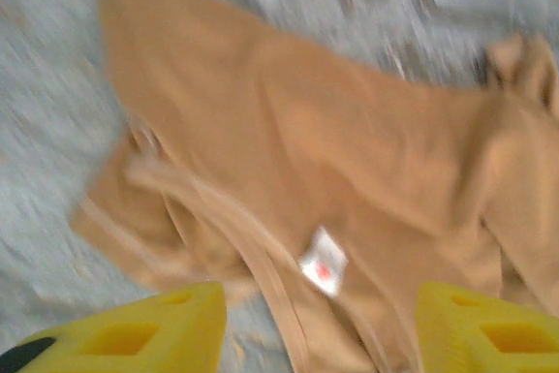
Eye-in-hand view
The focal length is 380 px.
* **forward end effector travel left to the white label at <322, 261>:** 109 millimetres.
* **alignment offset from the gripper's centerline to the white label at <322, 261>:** 2 millimetres to the right; 80 millimetres down.
